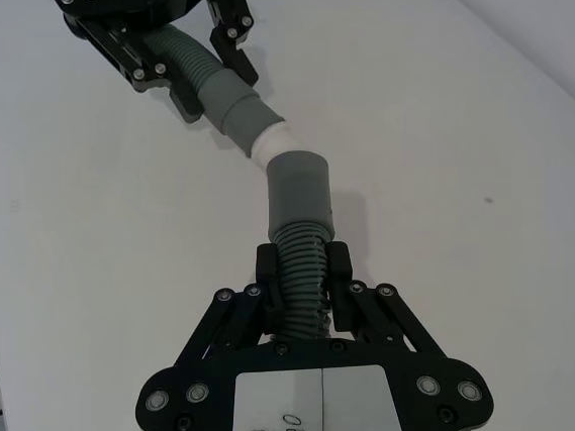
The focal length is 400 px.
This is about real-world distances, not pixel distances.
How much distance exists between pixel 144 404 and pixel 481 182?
0.268 metres

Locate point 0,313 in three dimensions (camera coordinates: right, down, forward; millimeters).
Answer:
(-172, 59, 236)

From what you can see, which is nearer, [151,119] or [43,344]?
[43,344]

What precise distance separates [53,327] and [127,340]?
0.046 metres

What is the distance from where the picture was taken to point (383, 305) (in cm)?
14.7

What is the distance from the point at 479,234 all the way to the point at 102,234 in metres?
0.253

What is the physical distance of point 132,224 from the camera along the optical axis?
26.2cm

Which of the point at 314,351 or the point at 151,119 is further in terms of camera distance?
the point at 151,119

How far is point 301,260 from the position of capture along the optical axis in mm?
162

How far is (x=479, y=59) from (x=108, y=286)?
34.6 cm

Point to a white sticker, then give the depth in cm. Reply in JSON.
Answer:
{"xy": [320, 412], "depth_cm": 10.3}

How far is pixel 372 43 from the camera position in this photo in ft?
1.149

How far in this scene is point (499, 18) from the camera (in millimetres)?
375

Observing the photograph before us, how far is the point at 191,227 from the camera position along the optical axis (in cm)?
26.3

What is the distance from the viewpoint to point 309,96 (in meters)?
0.321

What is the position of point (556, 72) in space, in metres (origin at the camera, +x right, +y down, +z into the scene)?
(0.245, -0.131, 0.359)

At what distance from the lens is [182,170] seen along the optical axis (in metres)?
0.283

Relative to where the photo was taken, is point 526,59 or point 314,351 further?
point 526,59
